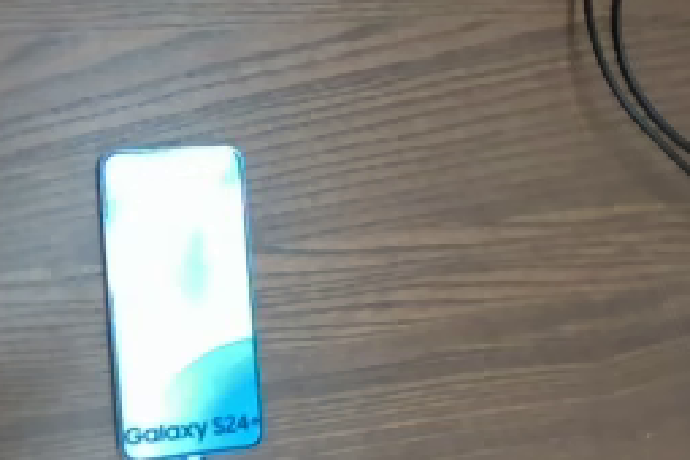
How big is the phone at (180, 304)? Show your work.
True size: about 15.8 cm
Edge pixels: (169, 149), (192, 456)
Size in pixels = sqrt((192 - 169)^2 + (456 - 149)^2) = 308 px
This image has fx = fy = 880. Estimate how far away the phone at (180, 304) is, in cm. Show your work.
Depth = focal length * true size / size in pixels = 880 * 15.8 / 308 = 45.1 cm
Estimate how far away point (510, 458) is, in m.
0.507
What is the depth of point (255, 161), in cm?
47.9
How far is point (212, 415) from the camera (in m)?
0.451
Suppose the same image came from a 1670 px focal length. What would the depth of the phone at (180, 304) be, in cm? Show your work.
Depth = focal length * true size / size in pixels = 1670 * 15.8 / 308 = 85.7 cm
